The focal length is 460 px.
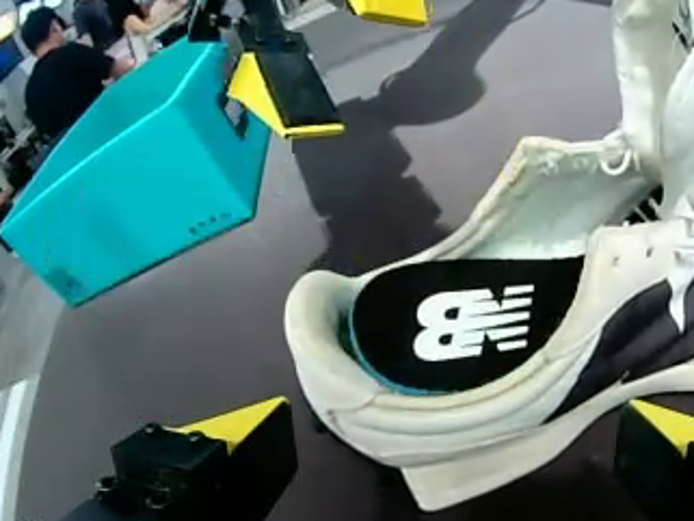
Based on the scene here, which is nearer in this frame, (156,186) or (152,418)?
(152,418)

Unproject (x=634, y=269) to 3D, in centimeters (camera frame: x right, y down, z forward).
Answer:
(9.2, 0.4, 12.7)

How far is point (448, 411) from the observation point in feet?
0.47

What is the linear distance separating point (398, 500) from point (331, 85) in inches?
20.27

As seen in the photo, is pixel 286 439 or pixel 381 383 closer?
pixel 286 439

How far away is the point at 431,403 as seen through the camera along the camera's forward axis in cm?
14.6

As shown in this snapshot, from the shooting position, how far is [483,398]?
0.462 ft

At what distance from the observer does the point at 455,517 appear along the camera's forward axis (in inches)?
7.47

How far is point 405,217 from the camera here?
1.120 ft

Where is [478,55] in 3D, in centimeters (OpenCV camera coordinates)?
(14.3, -23.7, 47.2)

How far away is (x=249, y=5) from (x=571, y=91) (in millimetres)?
319

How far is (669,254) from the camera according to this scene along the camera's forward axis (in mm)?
130

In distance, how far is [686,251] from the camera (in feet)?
0.43

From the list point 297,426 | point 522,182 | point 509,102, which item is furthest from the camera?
point 509,102

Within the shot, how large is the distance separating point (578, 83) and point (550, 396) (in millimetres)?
338

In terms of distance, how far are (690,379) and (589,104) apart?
265 millimetres

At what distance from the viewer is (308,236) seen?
0.38 meters

